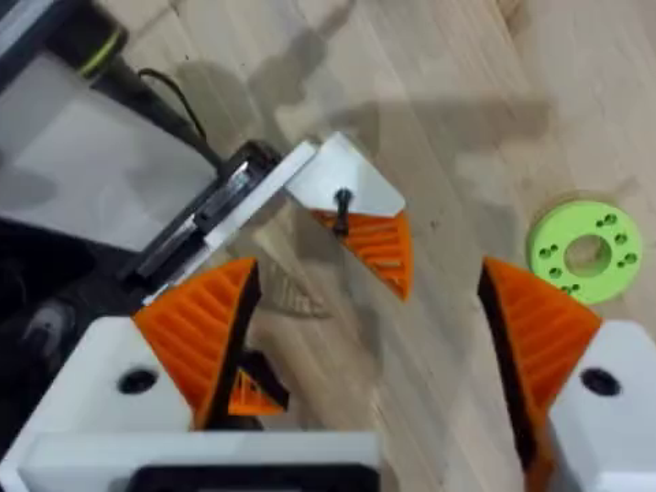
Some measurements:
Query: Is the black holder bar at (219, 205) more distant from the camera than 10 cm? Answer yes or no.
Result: yes
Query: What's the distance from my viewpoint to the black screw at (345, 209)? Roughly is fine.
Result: 25 cm
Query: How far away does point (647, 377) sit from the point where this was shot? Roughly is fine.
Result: 11 cm
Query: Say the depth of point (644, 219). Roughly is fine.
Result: 41 cm
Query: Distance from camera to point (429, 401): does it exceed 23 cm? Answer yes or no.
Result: yes
